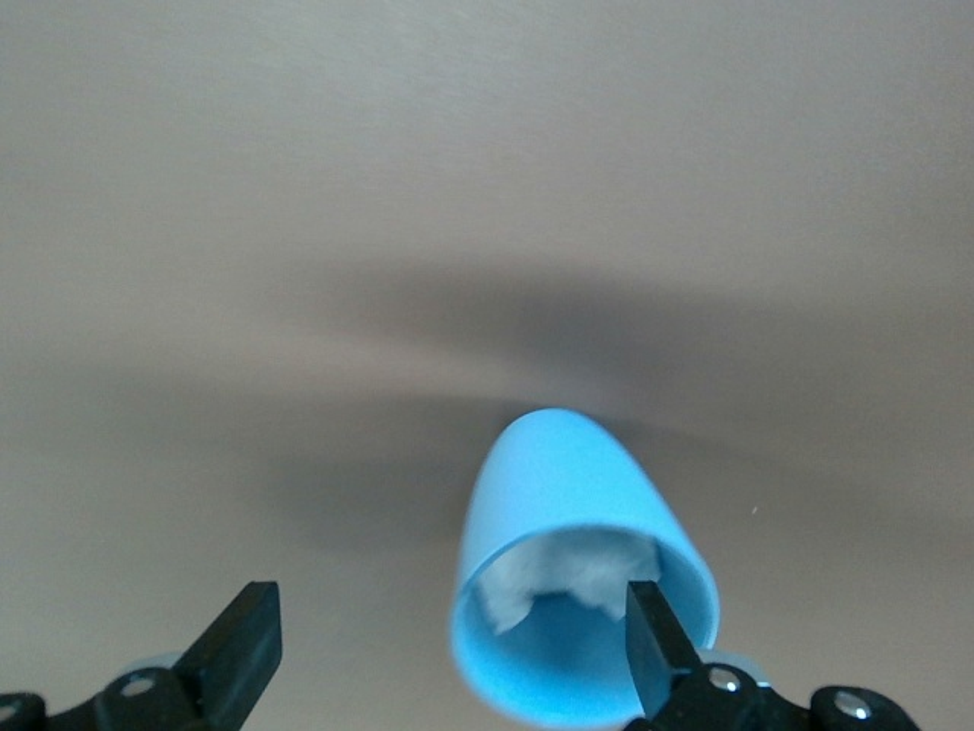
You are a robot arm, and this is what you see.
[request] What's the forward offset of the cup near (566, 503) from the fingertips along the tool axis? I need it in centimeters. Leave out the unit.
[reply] 1.8
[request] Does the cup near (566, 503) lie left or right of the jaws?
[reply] right
